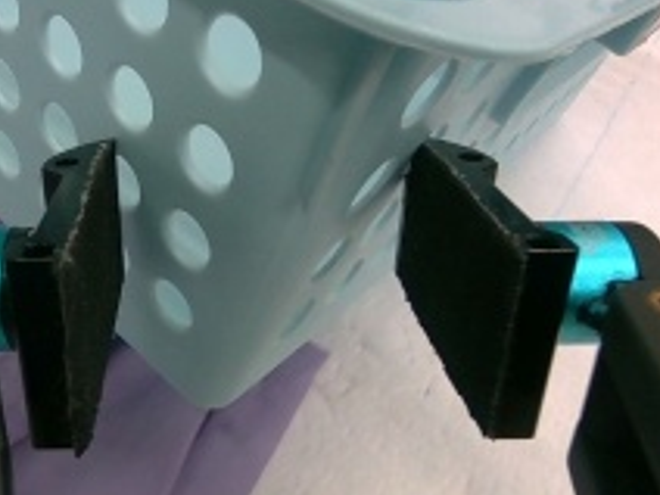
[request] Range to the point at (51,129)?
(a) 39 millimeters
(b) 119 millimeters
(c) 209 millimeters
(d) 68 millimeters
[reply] b
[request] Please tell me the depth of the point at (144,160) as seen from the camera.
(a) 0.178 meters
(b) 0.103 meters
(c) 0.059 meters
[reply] b
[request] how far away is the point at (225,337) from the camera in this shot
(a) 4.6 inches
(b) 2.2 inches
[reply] a
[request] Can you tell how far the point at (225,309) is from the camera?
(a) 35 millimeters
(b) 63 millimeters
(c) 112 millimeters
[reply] c
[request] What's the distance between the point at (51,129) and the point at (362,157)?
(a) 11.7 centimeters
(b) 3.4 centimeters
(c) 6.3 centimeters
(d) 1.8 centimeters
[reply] c
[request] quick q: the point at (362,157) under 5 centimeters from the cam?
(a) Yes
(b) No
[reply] b
